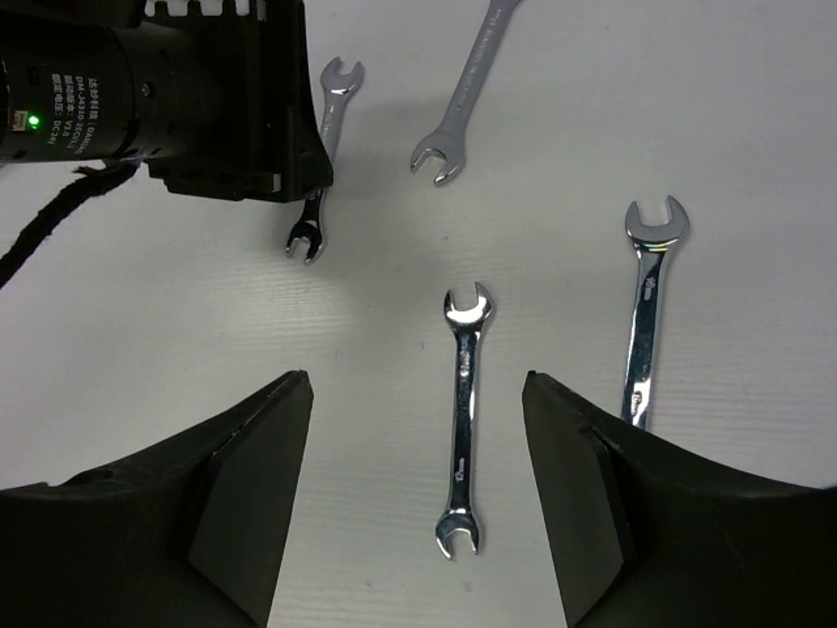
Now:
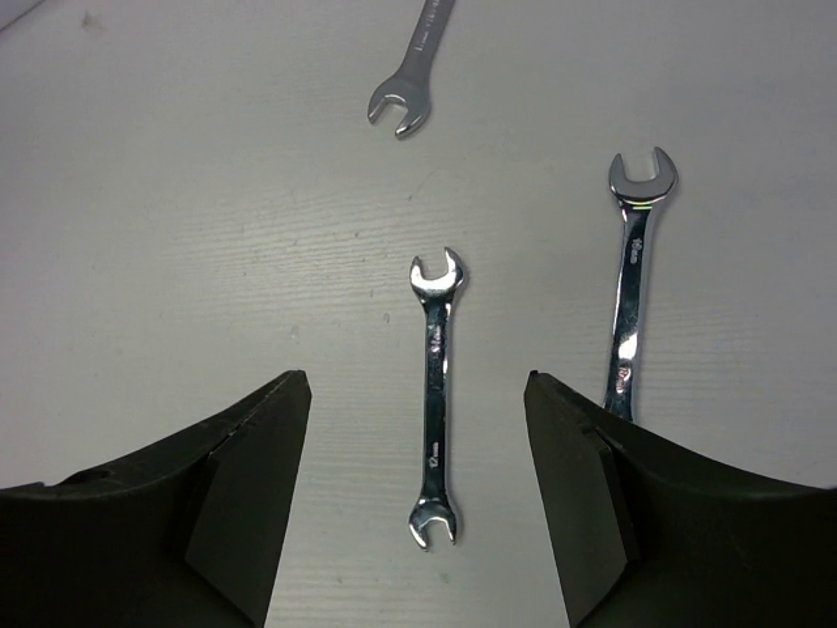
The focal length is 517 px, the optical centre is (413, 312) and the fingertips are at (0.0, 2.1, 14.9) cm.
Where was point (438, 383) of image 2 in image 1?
[466, 403]
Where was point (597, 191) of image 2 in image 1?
[613, 235]
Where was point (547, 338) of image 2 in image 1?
[567, 366]
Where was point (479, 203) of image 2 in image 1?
[507, 244]
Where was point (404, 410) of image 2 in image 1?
[435, 428]
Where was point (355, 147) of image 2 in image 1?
[398, 193]
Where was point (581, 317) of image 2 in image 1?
[599, 348]
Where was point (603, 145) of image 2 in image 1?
[620, 194]
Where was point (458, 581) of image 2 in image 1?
[479, 590]
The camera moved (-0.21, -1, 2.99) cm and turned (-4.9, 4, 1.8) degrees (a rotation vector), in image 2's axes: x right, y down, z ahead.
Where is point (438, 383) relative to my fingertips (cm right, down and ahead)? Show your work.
Same point in image 1: (466, 403)
Lens distortion: small
Without the rotation = (466, 403) rotated by (4.9, -4, -1.8) degrees = (431, 357)
Parallax in y = 357 − 383 = -26 px
Pixels from centre = 357 − 312 = 45 px
Depth = (focal length × move down − pixels from centre × move ahead) ÷ parallax = (517 × (-1) − 45 × 2.99) ÷ (-26) = (-517 − 134.55) ÷ (-26) = -651.55 ÷ (-26) = 25.1 cm
Right of the camera = (x − centre x) × depth ÷ focal length = (438 − 413) × 25.1 ÷ 517 = 1.2 cm
Down from the camera = (y − centre y) × depth ÷ focal length = (383 − 312) × 25.1 ÷ 517 = 3.4 cm
Offset = (right, down, depth) − fingertips = (1.2, 3.4, 25.1) − (0.0, 2.1, 14.9) = (1.2, 1.3, 10.2) cm
Between the fingers? no
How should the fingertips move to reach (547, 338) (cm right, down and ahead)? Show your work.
Same point in image 1: (567, 366)
Lens distortion: small
Without the rotation = (567, 366) rotated by (4.9, -4, -1.8) degrees = (529, 317)
Parallax in y = 317 − 338 = -21 px
Pixels from centre = 317 − 312 = 5 px
Depth = (focal length × move down − pixels from centre × move ahead) ÷ parallax = (517 × (-1) − 5 × 2.99) ÷ (-21) = (-517 − 14.95) ÷ (-21) = -531.95 ÷ (-21) = 25.3 cm
Right of the camera = (x − centre x) × depth ÷ focal length = (547 − 413) × 25.3 ÷ 517 = 6.6 cm
Down from the camera = (y − centre y) × depth ÷ focal length = (338 − 312) × 25.3 ÷ 517 = 1.3 cm
Offset = (right, down, depth) − fingertips = (6.6, 1.3, 25.3) − (0.0, 2.1, 14.9) = (6.6, -0.8, 10.4) cm
Between the fingers? no
